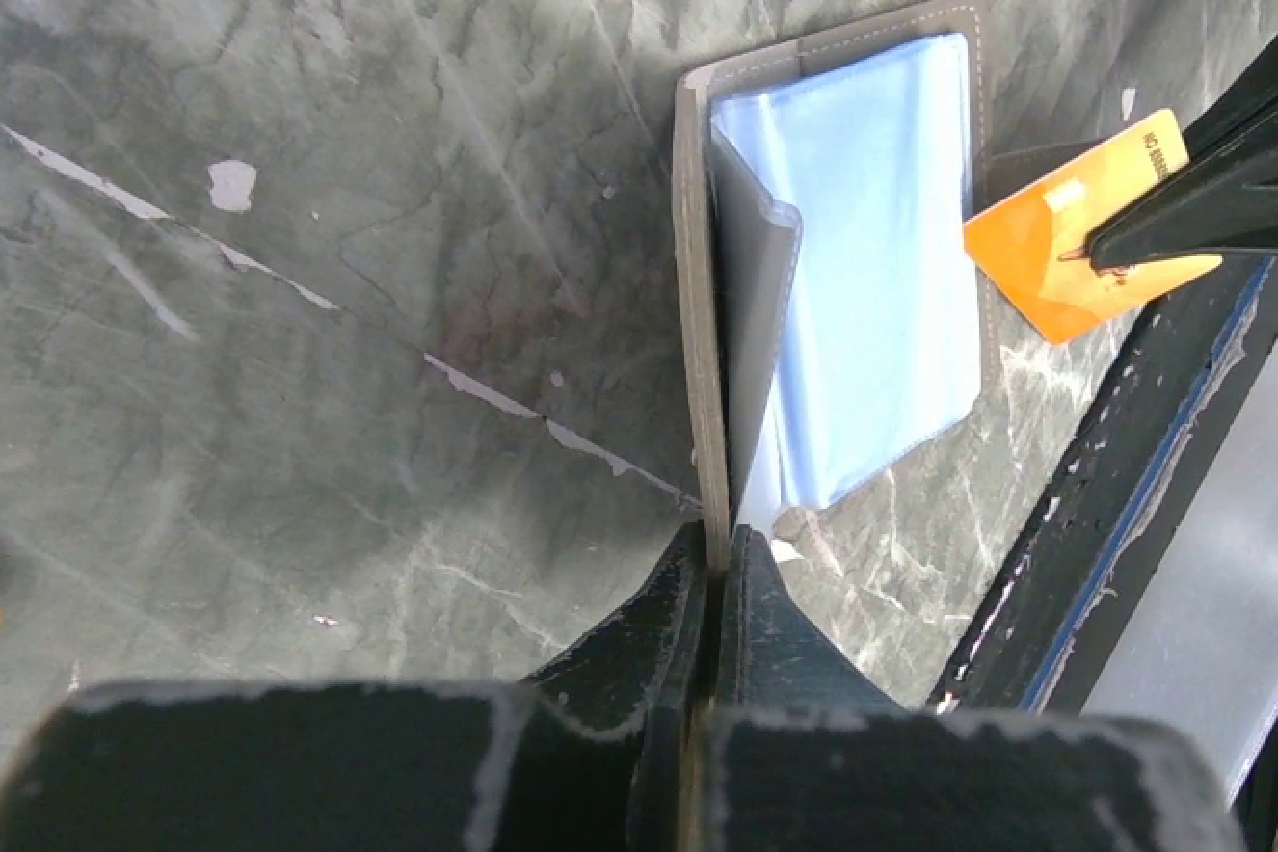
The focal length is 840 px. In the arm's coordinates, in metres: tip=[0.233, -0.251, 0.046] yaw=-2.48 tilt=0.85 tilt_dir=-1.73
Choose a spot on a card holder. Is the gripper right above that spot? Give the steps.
Card holder: at (829, 49)
Spot straight below the gripper: (618, 480)
Offset right in the picture ≈ 0.053 m
Offset up in the picture ≈ 0.087 m
Picture right, in the arm's axes = (cos(yaw), sin(yaw)) = (cos(-2.48), sin(-2.48)) = (-0.789, -0.614)
Picture up, in the arm's axes = (-sin(yaw), cos(yaw)) = (0.614, -0.789)
Move = offset right × picture right + offset up × picture up = 0.053 × (-0.789, -0.614) + 0.087 × (0.614, -0.789) = (0.012, -0.101) m
Target = tip + move = (0.233, -0.251) + (0.012, -0.101) = (0.245, -0.352) m
Distance to move = √(0.012² + (-0.101)²) = 0.102 m
Lined up (within 0.02 m)? 0.102 ≥ 0.02, so no
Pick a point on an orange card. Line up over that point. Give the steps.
Orange card: at (1028, 232)
Spot straight below the gripper: (618, 480)
Offset right in the picture ≈ 0.109 m
Offset up in the picture ≈ 0.048 m
Picture right, in the arm's axes = (cos(yaw), sin(yaw)) = (cos(-2.48), sin(-2.48)) = (-0.789, -0.614)
Picture up, in the arm's axes = (-sin(yaw), cos(yaw)) = (0.614, -0.789)
Move = offset right × picture right + offset up × picture up = 0.109 × (-0.789, -0.614) + 0.048 × (0.614, -0.789) = (-0.057, -0.105) m
Target = tip + move = (0.233, -0.251) + (-0.057, -0.105) = (0.176, -0.356) m
Distance to move = √((-0.057)² + (-0.105)²) = 0.119 m
Lined up to begin with (within 0.02 m)? 0.119 ≥ 0.02, so no
